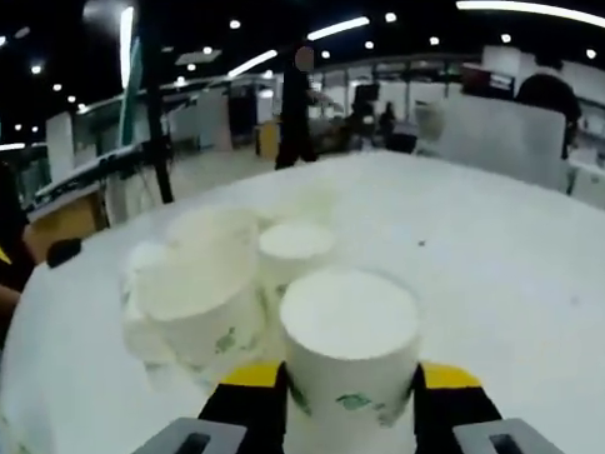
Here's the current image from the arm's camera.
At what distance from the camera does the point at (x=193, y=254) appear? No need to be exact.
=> 0.15 m
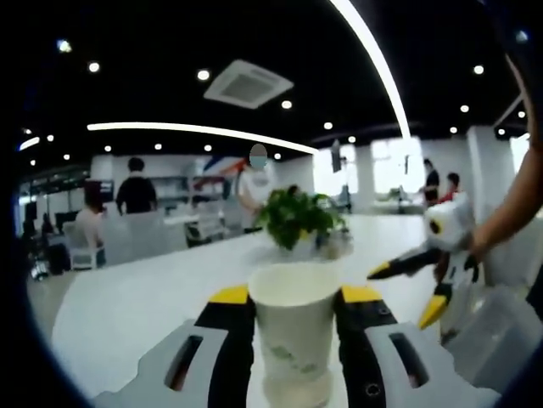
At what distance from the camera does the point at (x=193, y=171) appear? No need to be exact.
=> 4.76 m
